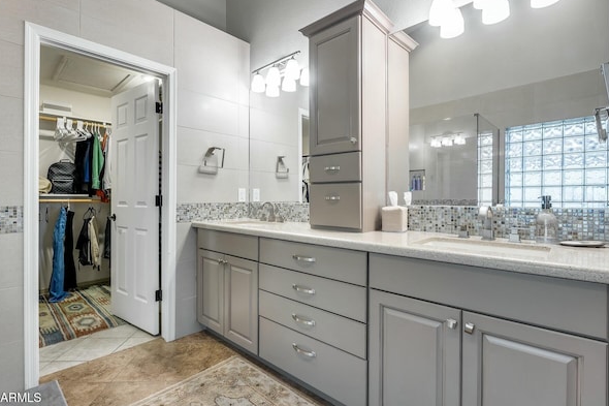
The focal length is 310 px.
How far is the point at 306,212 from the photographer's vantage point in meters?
2.44

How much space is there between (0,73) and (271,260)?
1.74 meters

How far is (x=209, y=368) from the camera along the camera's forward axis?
195 cm

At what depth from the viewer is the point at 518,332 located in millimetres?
992

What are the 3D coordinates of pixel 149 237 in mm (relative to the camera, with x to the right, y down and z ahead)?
(-1191, 259, 2382)

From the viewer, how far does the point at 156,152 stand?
2341mm

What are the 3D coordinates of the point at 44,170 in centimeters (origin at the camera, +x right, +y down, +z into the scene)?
(-297, -37, 351)

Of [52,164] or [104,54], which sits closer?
[104,54]

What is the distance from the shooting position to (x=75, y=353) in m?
2.13

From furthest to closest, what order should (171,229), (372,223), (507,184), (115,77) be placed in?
(115,77) → (171,229) → (372,223) → (507,184)

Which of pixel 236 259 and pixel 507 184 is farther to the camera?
pixel 236 259

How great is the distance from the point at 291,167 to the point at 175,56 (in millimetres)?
1208

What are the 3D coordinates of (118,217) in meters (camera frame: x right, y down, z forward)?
(-1.62, 0.12, 2.70)

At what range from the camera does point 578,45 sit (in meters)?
1.36

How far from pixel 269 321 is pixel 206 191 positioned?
121 centimetres

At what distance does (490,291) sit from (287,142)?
190 cm

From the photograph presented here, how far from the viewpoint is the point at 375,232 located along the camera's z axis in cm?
175

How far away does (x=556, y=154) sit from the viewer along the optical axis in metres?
1.41

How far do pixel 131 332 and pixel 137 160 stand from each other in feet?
4.46

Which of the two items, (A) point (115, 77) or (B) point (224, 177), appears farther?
(A) point (115, 77)

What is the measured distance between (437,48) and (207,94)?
1.70 m

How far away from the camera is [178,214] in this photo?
234 centimetres

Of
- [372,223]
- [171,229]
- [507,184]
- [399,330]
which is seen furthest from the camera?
[171,229]
